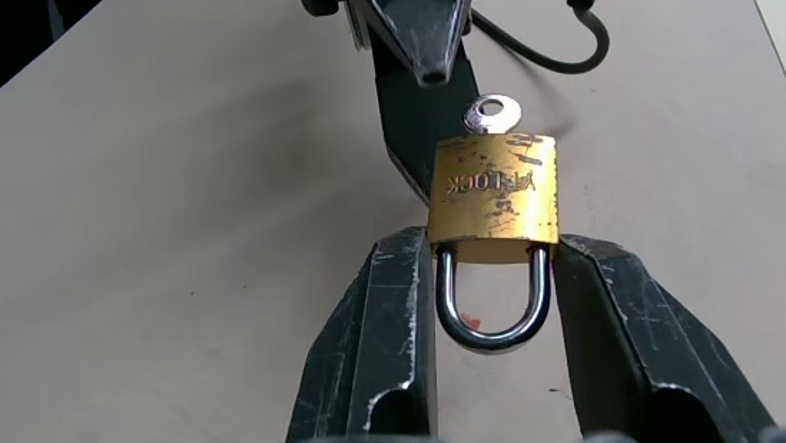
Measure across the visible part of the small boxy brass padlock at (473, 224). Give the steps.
Physical span ≈ 2.4 cm
Edge pixels: (428, 224), (557, 224)
Span in pixels = 557 − 428 = 129 px
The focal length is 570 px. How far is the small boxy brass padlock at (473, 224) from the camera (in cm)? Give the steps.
Distance from the camera = focal length × physical span / span in pixels = 570 × 2.4 / 129 = 10.6 cm
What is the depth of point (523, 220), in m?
0.100
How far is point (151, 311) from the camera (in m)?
0.162
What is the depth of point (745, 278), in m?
0.270
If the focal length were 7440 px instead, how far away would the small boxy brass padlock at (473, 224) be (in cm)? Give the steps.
Distance from the camera = focal length × physical span / span in pixels = 7440 × 2.4 / 129 = 138.4 cm
